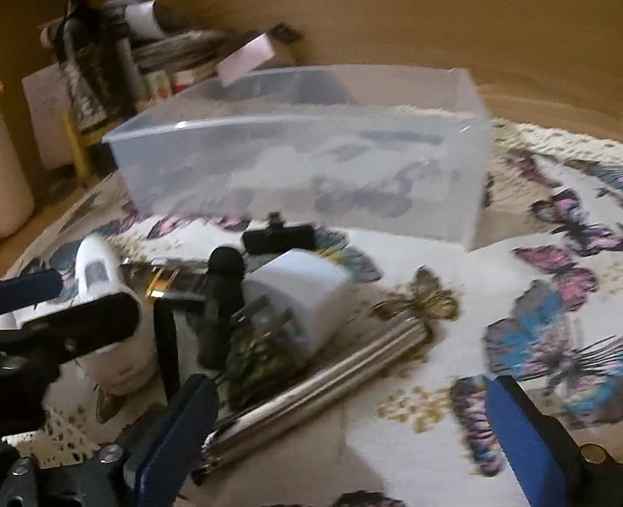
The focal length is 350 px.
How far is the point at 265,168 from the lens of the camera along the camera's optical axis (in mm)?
205

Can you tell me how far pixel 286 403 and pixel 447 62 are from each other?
40.0 centimetres

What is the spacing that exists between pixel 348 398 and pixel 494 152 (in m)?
0.272

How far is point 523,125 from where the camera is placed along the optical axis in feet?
0.992

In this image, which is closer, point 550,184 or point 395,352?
point 395,352

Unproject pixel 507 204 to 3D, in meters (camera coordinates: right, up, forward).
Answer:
(0.138, 0.037, 0.224)

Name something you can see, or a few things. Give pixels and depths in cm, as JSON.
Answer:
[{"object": "butterfly cloth", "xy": [589, 319], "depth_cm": 13.8}, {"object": "metal tube", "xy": [325, 387], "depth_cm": 12.7}, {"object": "white charger block", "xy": [301, 296], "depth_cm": 12.7}]

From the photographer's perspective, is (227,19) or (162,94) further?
(227,19)

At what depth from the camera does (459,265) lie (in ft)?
0.598

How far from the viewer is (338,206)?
0.685 feet

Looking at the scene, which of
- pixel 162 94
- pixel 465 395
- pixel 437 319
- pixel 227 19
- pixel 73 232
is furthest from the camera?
pixel 227 19

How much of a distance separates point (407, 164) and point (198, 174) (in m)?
0.133

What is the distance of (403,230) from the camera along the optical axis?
8.08 inches

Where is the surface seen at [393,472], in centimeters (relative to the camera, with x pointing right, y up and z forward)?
(2.7, -7.6, 10.4)

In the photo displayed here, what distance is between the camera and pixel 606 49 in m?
0.250

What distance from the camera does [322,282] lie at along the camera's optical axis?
13.4 centimetres

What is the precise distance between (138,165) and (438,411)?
24.2cm

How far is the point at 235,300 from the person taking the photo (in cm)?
15.5
